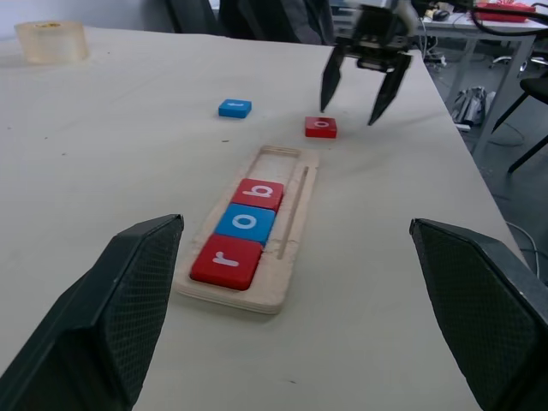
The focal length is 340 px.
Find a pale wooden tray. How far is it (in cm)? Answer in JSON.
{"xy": [292, 167], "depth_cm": 26.7}
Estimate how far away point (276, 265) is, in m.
0.176
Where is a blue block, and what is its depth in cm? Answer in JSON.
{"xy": [242, 222], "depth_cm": 19.7}
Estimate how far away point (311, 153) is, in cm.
28.6
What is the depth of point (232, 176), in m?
0.258
